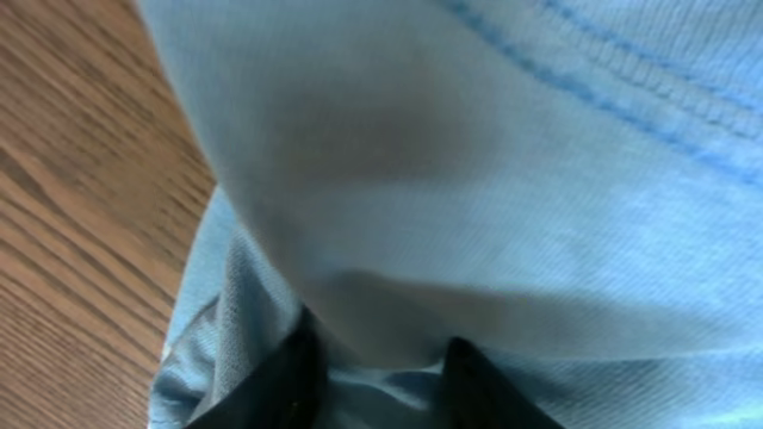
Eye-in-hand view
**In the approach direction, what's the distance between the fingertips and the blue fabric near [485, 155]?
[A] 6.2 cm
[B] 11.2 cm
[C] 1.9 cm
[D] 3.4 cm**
C

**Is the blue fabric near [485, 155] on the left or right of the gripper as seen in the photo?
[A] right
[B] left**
A

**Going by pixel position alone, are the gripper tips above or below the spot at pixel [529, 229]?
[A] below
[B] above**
A

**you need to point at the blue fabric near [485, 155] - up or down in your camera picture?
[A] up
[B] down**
A

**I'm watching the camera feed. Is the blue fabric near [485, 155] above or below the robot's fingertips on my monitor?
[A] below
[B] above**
B

